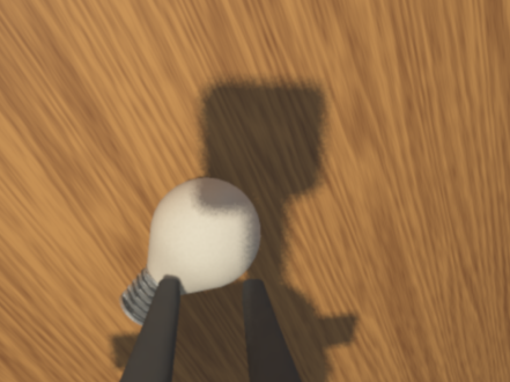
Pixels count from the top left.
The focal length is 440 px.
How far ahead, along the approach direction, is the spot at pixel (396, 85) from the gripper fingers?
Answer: 2 inches or so.
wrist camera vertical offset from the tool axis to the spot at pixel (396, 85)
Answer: About 2 inches up.
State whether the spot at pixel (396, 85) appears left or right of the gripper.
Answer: Right, no doubt.
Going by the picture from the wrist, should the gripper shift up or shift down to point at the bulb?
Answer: Head up to aim at the bulb.
